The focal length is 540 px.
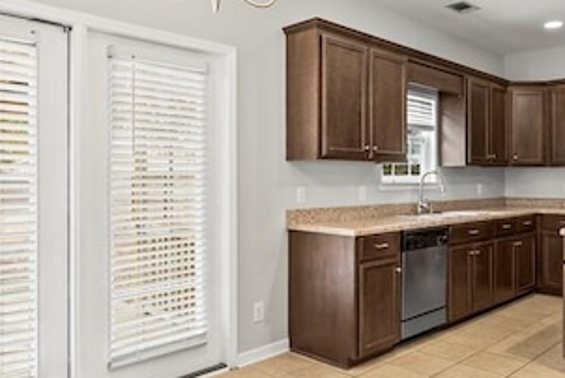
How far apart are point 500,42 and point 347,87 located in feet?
9.96

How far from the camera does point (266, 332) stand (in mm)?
3863

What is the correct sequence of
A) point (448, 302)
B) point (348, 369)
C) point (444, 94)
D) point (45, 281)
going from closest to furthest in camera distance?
point (45, 281)
point (348, 369)
point (448, 302)
point (444, 94)

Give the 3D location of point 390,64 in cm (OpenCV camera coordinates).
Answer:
(88, -99, 433)

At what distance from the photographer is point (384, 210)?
4859 mm

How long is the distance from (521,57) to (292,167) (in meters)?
4.08

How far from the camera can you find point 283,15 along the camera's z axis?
3.96 metres

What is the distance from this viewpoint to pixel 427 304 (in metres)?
4.13

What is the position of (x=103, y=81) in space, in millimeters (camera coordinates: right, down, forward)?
(-967, -587, 3088)

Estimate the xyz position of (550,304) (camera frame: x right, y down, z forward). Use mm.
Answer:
(2710, 1158, 5225)

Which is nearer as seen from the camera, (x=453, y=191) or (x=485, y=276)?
(x=485, y=276)

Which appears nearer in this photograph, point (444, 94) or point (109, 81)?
point (109, 81)

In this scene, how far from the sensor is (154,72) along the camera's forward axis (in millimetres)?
3294

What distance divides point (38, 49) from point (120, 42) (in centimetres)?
45

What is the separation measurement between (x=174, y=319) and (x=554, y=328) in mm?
3126

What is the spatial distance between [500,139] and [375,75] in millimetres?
2498

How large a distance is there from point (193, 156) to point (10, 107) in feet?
3.49

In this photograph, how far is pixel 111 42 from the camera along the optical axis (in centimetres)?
313

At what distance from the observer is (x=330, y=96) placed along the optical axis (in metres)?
3.83

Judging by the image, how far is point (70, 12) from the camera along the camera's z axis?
2.93 metres

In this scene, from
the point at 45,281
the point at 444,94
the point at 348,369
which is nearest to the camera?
the point at 45,281

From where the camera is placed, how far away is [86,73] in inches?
119

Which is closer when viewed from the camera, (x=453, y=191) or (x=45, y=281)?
(x=45, y=281)
